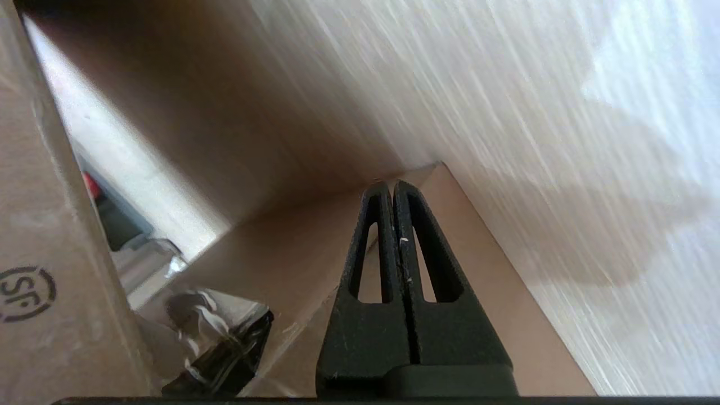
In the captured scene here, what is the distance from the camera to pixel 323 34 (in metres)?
0.137

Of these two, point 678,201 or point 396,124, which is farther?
point 396,124

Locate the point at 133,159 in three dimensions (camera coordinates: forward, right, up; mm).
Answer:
(473, -298, 57)

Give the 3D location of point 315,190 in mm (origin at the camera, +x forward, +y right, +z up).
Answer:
(223, -28, 8)

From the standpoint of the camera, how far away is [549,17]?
89 millimetres

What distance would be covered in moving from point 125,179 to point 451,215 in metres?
0.633

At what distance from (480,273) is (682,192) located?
0.066 meters

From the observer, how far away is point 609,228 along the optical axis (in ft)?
0.387

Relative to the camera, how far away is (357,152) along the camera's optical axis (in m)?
0.173

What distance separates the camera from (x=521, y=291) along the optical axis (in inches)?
6.15

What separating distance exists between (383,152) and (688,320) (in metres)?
0.126

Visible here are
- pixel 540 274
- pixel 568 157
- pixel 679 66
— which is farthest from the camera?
pixel 540 274

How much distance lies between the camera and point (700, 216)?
99 millimetres

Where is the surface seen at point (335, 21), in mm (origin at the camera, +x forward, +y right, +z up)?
(130, -9, 65)

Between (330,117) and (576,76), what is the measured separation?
0.335 ft

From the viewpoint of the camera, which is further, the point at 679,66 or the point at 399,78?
the point at 399,78

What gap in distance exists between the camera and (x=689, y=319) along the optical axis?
4.84 inches

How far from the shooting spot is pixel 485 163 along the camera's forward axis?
13.1 cm

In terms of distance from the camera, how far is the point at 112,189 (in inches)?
30.54

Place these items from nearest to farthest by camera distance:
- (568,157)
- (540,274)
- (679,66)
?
1. (679,66)
2. (568,157)
3. (540,274)

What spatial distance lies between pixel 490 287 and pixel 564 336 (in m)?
0.059

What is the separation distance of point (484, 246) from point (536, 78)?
6.9 cm
